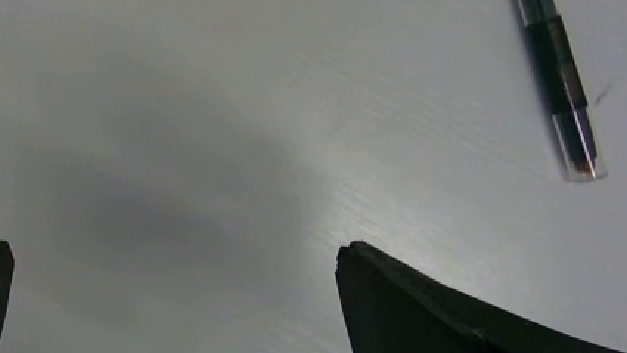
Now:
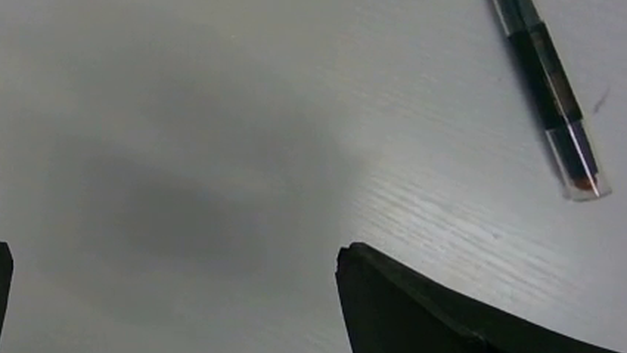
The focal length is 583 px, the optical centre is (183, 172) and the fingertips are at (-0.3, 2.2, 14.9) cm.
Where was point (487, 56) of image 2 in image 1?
[503, 48]
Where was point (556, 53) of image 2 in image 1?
[569, 45]
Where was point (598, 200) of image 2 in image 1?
[595, 181]
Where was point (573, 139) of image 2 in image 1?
[577, 124]
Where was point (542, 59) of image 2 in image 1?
[556, 49]
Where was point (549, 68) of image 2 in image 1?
[562, 57]
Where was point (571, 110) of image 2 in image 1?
[578, 97]
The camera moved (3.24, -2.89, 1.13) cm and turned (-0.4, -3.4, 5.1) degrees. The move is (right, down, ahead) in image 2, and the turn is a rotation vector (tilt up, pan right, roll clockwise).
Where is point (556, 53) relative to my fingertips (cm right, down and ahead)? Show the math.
In image 1: (569, 45)
Lens distortion: small
With the camera's turn undone = (569, 45) rotated by (0.4, 3.4, -5.1) degrees = (608, -2)
Shift in y = -2 - 53 = -55 px
Pixels from centre = -2 - 172 = -174 px
Depth = (focal length × move down - pixels from centre × move ahead) / shift = (583 × (-2.89) - (-174) × 1.13) / (-55) = (-1684.87 - (-196.62)) / (-55) = -1488.25 / (-55) = 27.1 cm
Right of the camera ≈ 17.6 cm
Down from the camera ≈ -5.6 cm
Offset = (right, down, depth) - fingertips = (17.6, -5.6, 27.1) - (-0.3, 2.2, 14.9) = (17.9, -7.8, 12.2) cm
If I closed now, would that point be between the fingertips? no
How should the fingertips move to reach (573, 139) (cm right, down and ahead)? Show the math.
In image 1: (577, 124)
Lens distortion: small
With the camera's turn undone = (577, 124) rotated by (0.4, 3.4, -5.1) degrees = (623, 80)
Shift in y = 80 - 139 = -59 px
Pixels from centre = 80 - 172 = -92 px
Depth = (focal length × move down - pixels from centre × move ahead) / shift = (583 × (-2.89) - (-92) × 1.13) / (-59) = (-1684.87 - (-103.96)) / (-59) = -1580.91 / (-59) = 26.8 cm
Right of the camera ≈ 18.2 cm
Down from the camera ≈ -1.5 cm
Offset = (right, down, depth) - fingertips = (18.2, -1.5, 26.8) - (-0.3, 2.2, 14.9) = (18.5, -3.7, 11.9) cm
If I closed now, would that point be between the fingertips? no
